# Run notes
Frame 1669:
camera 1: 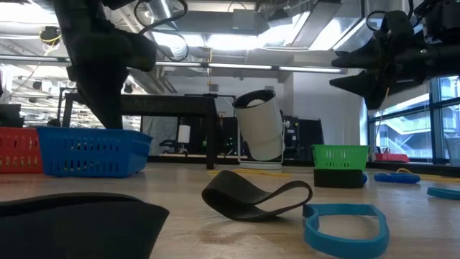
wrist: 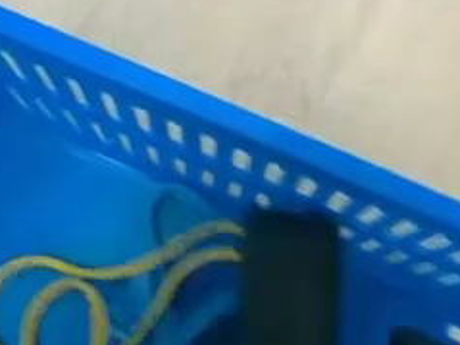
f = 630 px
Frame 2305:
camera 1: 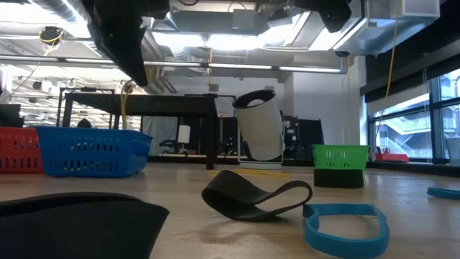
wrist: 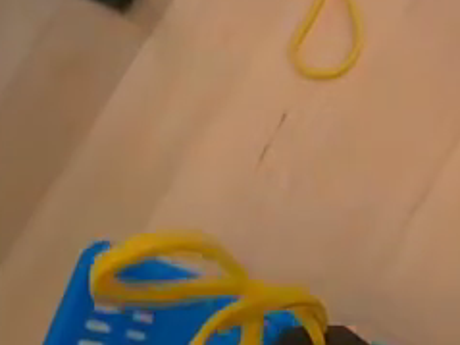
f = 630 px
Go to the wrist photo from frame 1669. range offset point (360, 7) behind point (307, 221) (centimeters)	4.1
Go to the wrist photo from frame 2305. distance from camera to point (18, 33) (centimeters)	30.5
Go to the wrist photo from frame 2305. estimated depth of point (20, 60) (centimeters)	30.1
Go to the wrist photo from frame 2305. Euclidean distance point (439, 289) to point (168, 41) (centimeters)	15.8
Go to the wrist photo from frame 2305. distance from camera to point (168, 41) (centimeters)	28.6
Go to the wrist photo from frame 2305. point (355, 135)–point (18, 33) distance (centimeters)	16.6
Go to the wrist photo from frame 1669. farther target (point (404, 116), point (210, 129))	point (404, 116)
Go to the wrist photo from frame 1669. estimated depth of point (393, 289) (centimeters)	15.7
